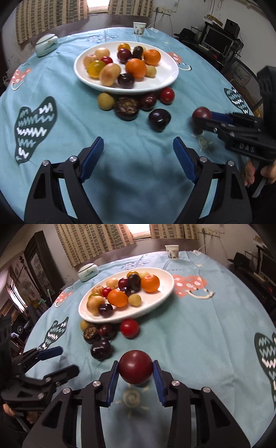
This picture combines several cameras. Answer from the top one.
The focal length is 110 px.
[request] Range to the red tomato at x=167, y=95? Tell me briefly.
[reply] I'd estimate 184 mm.
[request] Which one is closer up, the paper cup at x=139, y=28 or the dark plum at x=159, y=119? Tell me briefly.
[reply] Pretty sure it's the dark plum.
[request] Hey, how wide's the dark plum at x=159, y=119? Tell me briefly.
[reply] 30 mm
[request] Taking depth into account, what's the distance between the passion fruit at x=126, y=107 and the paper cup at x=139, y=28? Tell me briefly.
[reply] That's roughly 524 mm.
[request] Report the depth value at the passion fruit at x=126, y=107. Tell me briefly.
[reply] Close to 159 mm.
